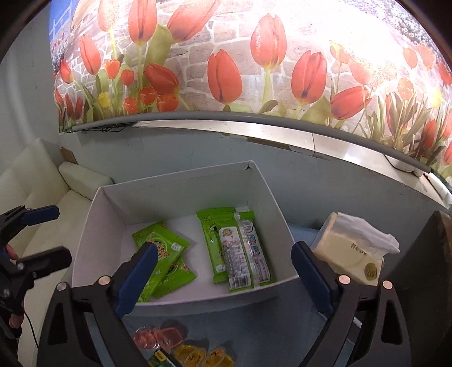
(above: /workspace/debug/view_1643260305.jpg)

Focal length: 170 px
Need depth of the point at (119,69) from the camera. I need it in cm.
approximately 26.3 centimetres
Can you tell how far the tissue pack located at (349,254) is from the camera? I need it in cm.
approximately 19.9 centimetres
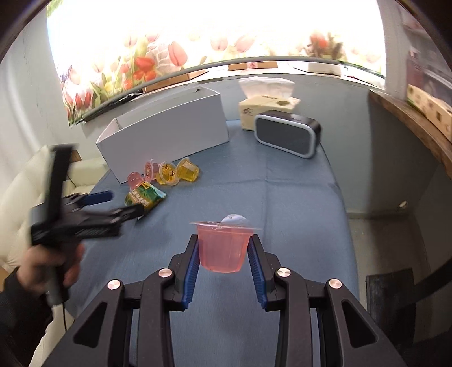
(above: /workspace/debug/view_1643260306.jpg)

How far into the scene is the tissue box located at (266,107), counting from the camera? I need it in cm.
approximately 34.9 centimetres
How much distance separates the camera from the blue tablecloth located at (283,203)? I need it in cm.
approximately 24.3 centimetres
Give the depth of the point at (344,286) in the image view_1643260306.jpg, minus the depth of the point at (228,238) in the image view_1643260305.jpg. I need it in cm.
-22.4 centimetres
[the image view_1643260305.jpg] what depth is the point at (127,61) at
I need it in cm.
approximately 24.8 centimetres
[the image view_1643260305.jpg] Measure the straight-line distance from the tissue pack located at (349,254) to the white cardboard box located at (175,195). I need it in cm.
approximately 31.4 centimetres
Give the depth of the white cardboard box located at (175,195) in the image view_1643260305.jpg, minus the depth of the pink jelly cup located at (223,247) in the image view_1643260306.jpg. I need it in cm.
21.2 centimetres
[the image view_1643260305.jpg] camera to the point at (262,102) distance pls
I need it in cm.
approximately 26.7 centimetres
